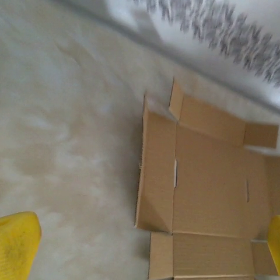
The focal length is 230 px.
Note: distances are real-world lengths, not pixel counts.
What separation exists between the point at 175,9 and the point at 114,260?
332 millimetres

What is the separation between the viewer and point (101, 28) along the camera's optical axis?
324 mm

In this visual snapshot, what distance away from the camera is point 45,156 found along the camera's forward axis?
0.238 meters

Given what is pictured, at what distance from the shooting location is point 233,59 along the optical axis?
396 mm

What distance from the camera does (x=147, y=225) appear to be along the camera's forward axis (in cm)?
26.7

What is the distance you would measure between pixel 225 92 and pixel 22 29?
33.2 centimetres

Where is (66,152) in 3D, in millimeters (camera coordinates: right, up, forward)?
(-78, -13, 249)

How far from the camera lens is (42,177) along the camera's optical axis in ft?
0.755

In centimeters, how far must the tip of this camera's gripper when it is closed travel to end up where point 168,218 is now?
20.3

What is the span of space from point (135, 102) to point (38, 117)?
0.402 ft

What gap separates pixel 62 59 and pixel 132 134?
0.404 ft

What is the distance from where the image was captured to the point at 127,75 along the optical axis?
32.1 cm

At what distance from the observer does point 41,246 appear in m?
0.212

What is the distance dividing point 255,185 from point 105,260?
282 millimetres

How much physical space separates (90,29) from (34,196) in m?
0.225

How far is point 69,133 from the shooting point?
257 mm

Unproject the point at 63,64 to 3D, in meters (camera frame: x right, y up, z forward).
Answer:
(-0.091, 0.090, 0.278)

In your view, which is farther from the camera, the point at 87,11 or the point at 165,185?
the point at 87,11

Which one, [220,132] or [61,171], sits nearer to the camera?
[61,171]

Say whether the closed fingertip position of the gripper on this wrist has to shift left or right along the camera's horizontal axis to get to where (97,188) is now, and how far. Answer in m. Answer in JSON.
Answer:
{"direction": "left", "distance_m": 0.052}

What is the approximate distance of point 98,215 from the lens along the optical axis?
0.803ft

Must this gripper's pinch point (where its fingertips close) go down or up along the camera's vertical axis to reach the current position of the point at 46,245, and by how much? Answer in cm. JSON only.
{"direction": "down", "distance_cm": 6.3}

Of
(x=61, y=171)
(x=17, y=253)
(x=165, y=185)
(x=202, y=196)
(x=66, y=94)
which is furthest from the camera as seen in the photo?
(x=202, y=196)

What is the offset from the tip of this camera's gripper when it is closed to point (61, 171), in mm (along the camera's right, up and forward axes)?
(-86, 2, 148)

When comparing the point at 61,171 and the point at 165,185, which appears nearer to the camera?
the point at 61,171

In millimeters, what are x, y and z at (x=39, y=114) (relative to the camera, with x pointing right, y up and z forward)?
(-106, 27, 247)

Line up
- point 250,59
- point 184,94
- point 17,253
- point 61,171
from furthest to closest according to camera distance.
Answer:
1. point 250,59
2. point 184,94
3. point 61,171
4. point 17,253
